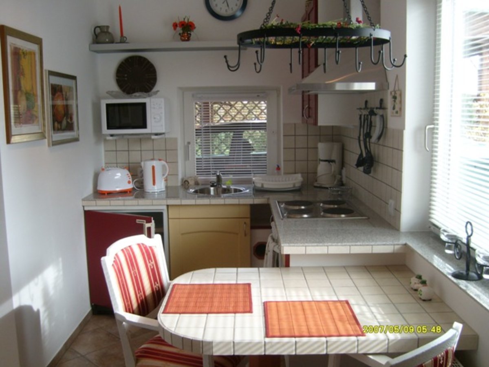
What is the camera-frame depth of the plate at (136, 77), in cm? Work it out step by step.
Opposite edges: (115, 75), (157, 74)
True span across the line of sight ≈ 34.2 cm
Span in the image = √((157 − 115)² + (75 − 74)²) = 42 px
Focal length ≈ 490 px
Depth = focal length × true span / span in the image = 490 × 34.2 / 42 = 399.0 cm
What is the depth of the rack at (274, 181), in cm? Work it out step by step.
Opposite edges: (252, 182), (302, 181)
True span across the line of sight ≈ 40.5 cm
Span in the image = √((302 − 252)² + (182 − 181)²) = 50 px
Depth = focal length × true span / span in the image = 490 × 40.5 / 50 = 396.9 cm
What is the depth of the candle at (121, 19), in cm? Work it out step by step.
Opposite edges: (119, 5), (121, 37)
True span across the line of sight ≈ 25.3 cm
Span in the image = √((121 − 119)² + (37 − 5)²) = 32 px
Depth = focal length × true span / span in the image = 490 × 25.3 / 32 = 387.4 cm
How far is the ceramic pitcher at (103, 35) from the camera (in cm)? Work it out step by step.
Opposite edges: (93, 39), (114, 39)
True span across the line of sight ≈ 16.6 cm
Span in the image = 114 − 93 = 21 px
Depth = focal length × true span / span in the image = 490 × 16.6 / 21 = 387.3 cm
